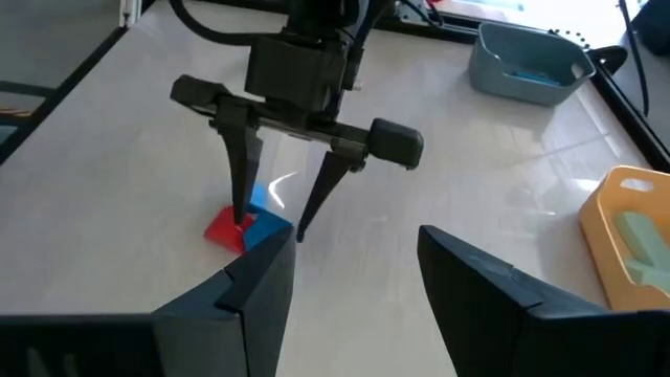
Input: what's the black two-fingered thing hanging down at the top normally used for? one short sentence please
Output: it's a robot gripper, used for grabbing and moving objects.
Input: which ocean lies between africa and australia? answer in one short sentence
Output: the indian ocean lies between africa and australia.
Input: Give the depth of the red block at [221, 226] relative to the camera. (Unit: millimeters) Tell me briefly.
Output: Roughly 282 millimetres.
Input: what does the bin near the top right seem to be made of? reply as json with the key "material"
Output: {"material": "plastic"}
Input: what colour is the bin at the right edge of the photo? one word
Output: orange
